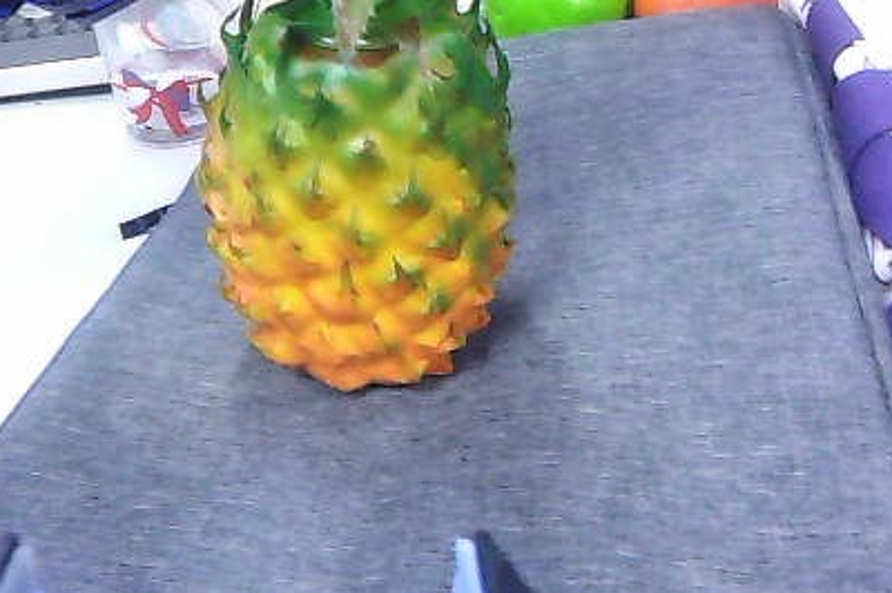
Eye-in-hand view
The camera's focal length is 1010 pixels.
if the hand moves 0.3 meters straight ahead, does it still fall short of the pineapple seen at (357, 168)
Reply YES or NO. NO
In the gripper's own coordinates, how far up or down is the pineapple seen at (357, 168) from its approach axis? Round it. Down by 0.07 meters
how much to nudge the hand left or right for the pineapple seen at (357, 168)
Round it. Right by 0.01 meters
